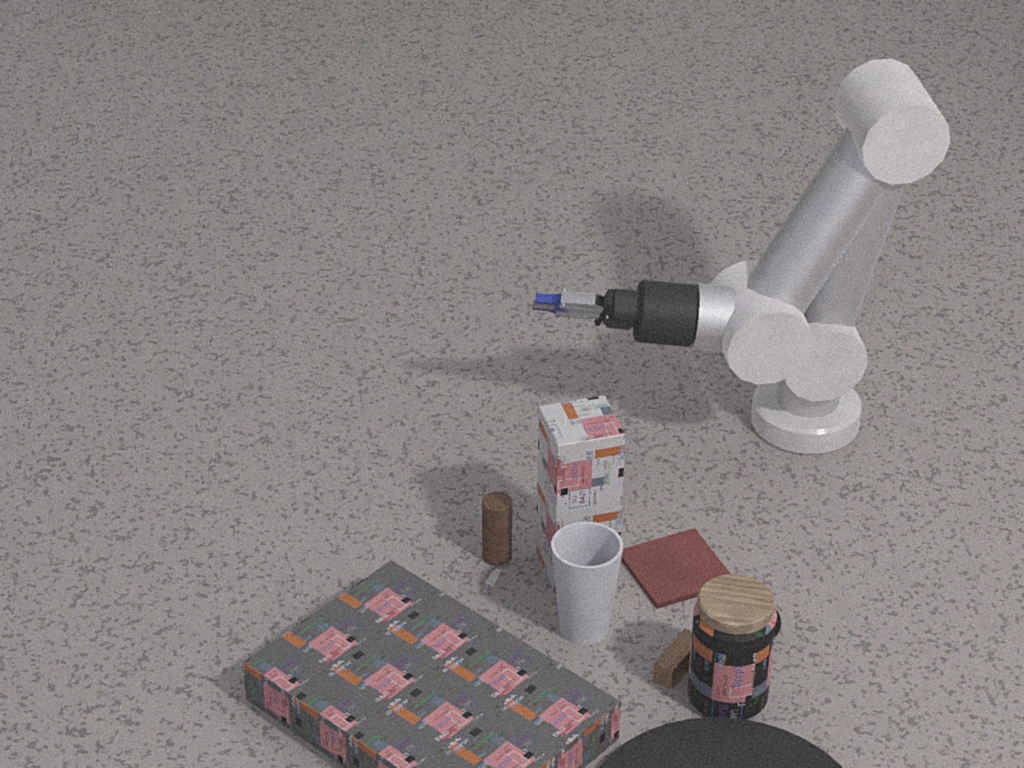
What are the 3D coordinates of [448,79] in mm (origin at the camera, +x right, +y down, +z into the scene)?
(-92, -440, 3201)

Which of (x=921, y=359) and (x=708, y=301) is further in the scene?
(x=921, y=359)

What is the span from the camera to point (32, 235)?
2.855 m

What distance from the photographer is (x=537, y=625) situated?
7.430 ft

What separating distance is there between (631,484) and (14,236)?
36.26 inches

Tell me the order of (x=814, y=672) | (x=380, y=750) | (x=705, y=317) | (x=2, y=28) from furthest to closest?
(x=2, y=28), (x=705, y=317), (x=814, y=672), (x=380, y=750)

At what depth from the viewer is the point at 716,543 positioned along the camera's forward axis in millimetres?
2371

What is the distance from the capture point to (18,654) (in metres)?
2.224

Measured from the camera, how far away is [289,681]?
83.58 inches

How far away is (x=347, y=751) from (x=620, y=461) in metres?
0.401

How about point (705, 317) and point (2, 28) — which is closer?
point (705, 317)

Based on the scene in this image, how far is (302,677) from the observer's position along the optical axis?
2128 millimetres

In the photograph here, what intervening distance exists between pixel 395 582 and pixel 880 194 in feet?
2.130

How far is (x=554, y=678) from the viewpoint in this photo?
6.985ft

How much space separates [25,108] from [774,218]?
3.499 feet

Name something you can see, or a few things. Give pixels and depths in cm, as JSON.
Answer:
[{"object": "jar", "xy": [732, 647], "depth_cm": 209.0}, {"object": "box", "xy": [425, 685], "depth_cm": 212.0}]

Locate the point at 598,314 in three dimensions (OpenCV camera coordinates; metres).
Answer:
(0.093, -0.075, 2.392)

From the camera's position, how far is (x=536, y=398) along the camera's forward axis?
2579 millimetres
